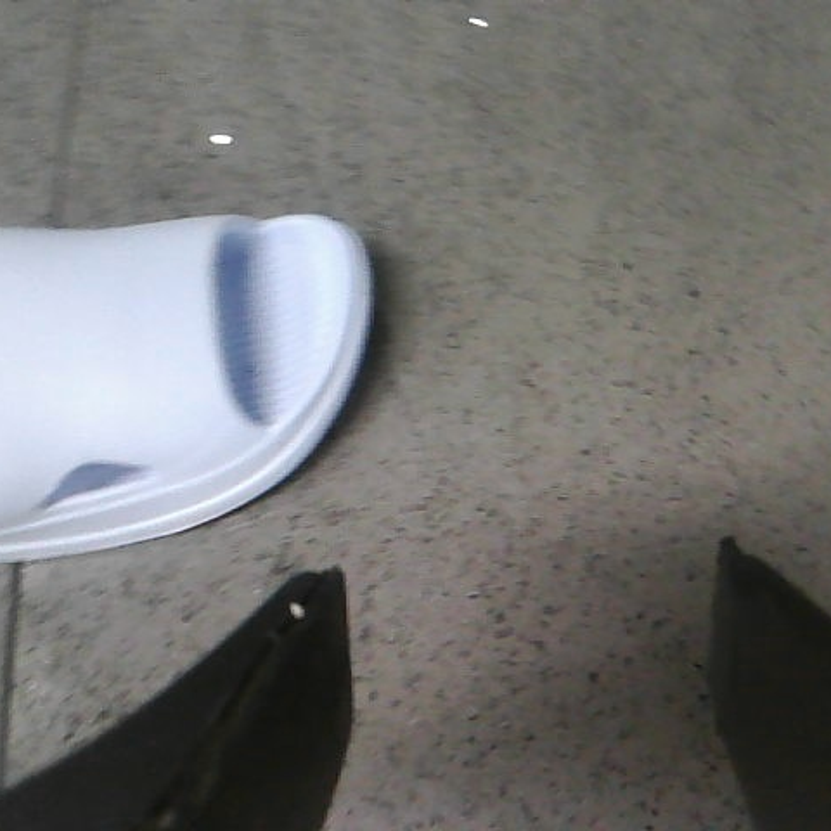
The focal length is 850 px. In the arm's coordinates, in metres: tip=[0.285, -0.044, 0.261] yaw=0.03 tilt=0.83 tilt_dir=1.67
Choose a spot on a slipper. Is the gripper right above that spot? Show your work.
Slipper: at (156, 367)
Spot straight below the gripper: (571, 736)
Offset right in the image ~ -0.121 m
Offset up in the image ~ 0.103 m
Image right, in the arm's axes = (cos(yaw), sin(yaw)) = (cos(0.03), sin(0.03)) = (1.000, 0.030)
Image up, in the arm's axes = (-sin(yaw), cos(yaw)) = (-0.030, 1.000)
Move = offset right * image right + offset up * image up = -0.121 * (1.000, 0.030) + 0.103 * (-0.030, 1.000) = (-0.124, 0.099) m
New position = tip + move = (0.285, -0.044) + (-0.124, 0.099) = (0.161, 0.055) m
Distance to move = sqrt((-0.124)**2 + 0.099**2) = 0.159 m
Lined up (within 0.02 m)? 0.159 >= 0.02, so no
